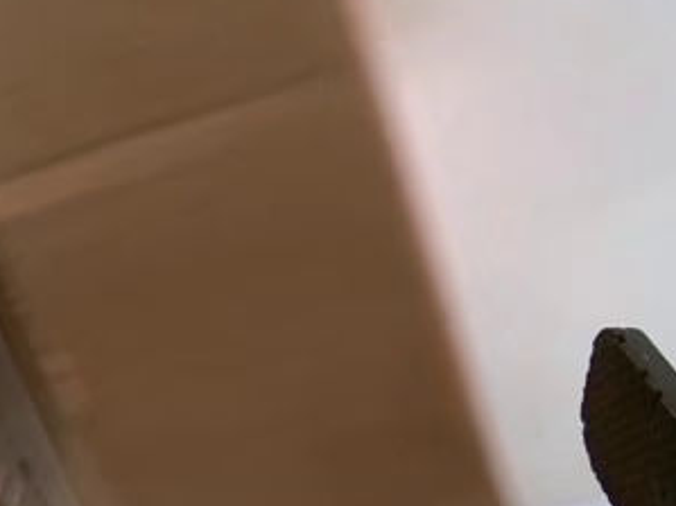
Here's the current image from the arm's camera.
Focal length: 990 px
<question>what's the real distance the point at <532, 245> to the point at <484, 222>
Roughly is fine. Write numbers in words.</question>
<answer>twenty-four millimetres</answer>
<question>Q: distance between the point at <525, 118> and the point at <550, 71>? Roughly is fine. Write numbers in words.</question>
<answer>nineteen millimetres</answer>
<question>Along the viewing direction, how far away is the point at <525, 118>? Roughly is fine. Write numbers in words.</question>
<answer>three hundred ninety-two millimetres</answer>
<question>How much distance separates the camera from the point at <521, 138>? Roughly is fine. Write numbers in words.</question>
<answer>three hundred ninety-five millimetres</answer>
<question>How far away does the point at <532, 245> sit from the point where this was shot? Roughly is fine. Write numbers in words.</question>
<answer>four hundred seventeen millimetres</answer>
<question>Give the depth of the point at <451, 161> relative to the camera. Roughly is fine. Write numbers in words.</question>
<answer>three hundred ninety-five millimetres</answer>
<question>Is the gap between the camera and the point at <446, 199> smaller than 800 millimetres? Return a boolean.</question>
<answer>true</answer>
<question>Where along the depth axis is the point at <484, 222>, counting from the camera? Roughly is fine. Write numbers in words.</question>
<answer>four hundred nine millimetres</answer>
